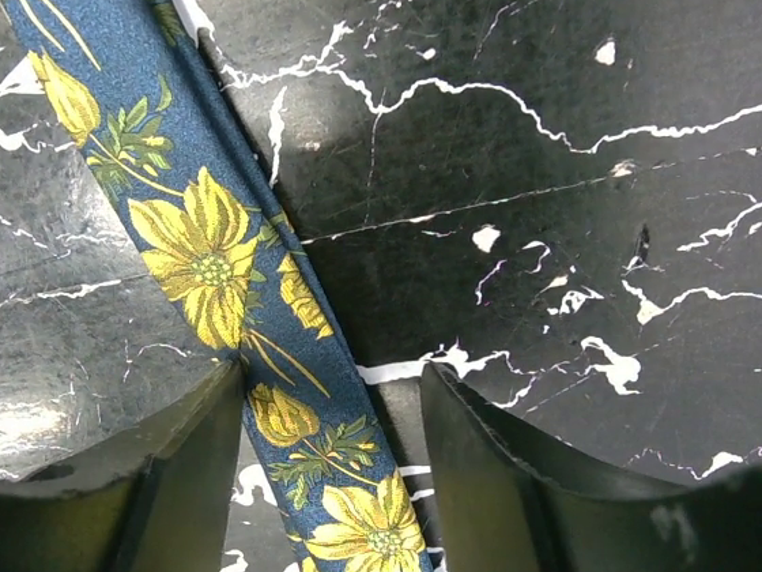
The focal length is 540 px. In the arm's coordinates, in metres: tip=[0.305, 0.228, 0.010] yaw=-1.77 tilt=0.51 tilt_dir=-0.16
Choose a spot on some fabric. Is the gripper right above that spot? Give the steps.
Fabric: pixel (131, 87)
Where the gripper would land: (331, 373)
Gap right in the picture ≈ -0.043 m
Gap up in the picture ≈ 0.074 m
Picture right, in the arm's axes = (cos(yaw), sin(yaw)) = (cos(-1.77), sin(-1.77)) = (-0.198, -0.980)
Picture up, in the arm's axes = (-sin(yaw), cos(yaw)) = (0.980, -0.198)
Move = gap right × picture right + gap up × picture up = -0.043 × (-0.198, -0.980) + 0.074 × (0.980, -0.198) = (0.081, 0.027) m
New position = tip + move = (0.305, 0.228) + (0.081, 0.027) = (0.386, 0.255) m
Distance to move = √(0.081² + 0.027²) = 0.085 m
Lined up (within 0.02 m)? 0.085 ≥ 0.02, so no
